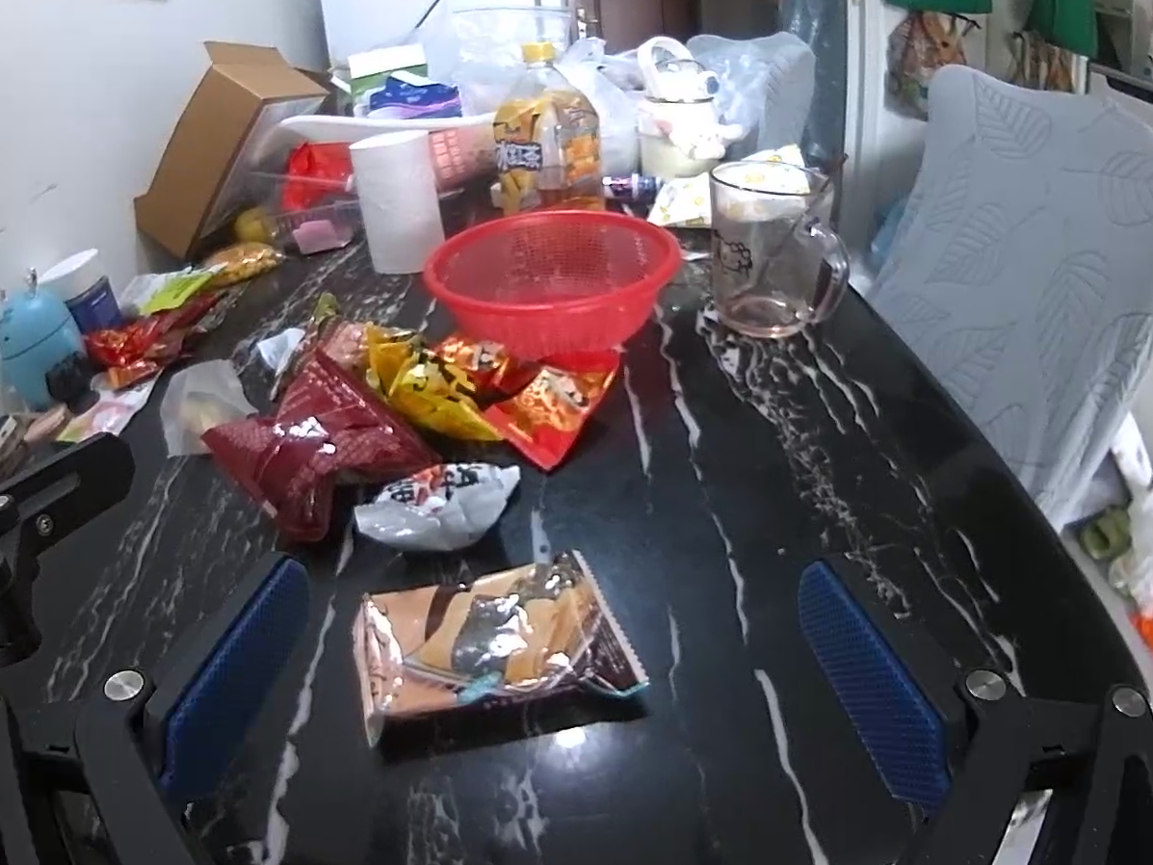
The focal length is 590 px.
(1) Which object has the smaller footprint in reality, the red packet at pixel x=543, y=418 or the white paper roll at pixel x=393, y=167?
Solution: red packet
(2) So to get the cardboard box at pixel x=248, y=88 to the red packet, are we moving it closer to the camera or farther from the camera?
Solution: closer
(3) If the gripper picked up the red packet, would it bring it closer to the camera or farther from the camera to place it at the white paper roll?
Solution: farther
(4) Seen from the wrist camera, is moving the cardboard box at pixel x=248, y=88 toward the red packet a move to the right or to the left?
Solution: right
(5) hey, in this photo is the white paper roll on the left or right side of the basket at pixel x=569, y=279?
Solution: left
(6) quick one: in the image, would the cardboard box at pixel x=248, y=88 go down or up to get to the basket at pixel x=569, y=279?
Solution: down
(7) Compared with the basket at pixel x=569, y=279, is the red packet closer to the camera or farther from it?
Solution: closer
